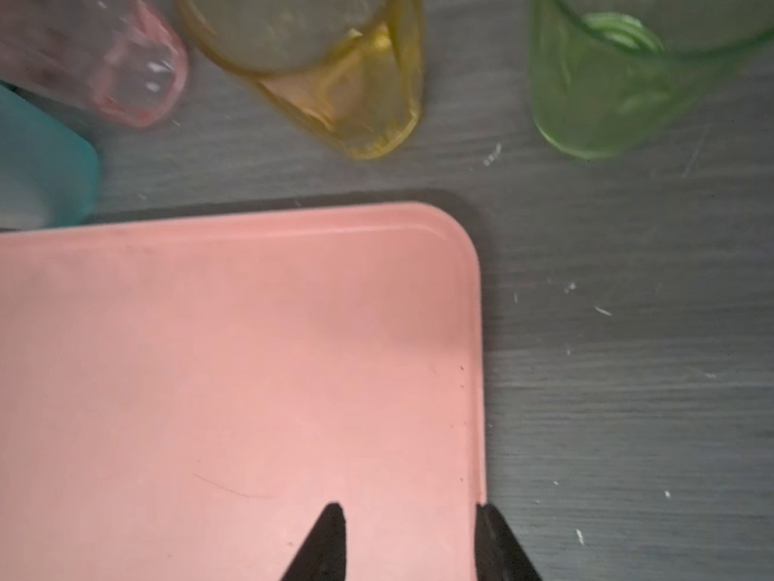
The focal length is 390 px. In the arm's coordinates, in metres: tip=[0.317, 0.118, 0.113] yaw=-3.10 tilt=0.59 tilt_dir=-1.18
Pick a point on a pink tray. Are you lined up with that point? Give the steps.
Pink tray: at (142, 388)
Where the gripper would land: (454, 426)
Offset right in the image ≈ -0.177 m
Offset up in the image ≈ 0.013 m
Image right, in the arm's axes = (cos(yaw), sin(yaw)) = (cos(-3.10), sin(-3.10)) = (-0.999, -0.042)
Image up, in the arm's axes = (-sin(yaw), cos(yaw)) = (0.042, -0.999)
Move = offset right × image right + offset up × image up = -0.177 × (-0.999, -0.042) + 0.013 × (0.042, -0.999) = (0.177, -0.006) m
New position = tip + move = (0.317, 0.118) + (0.177, -0.006) = (0.494, 0.112) m
Length of the move = √(0.177² + (-0.006)²) = 0.177 m
Lined up (within 0.02 m)? 0.177 ≥ 0.02, so no
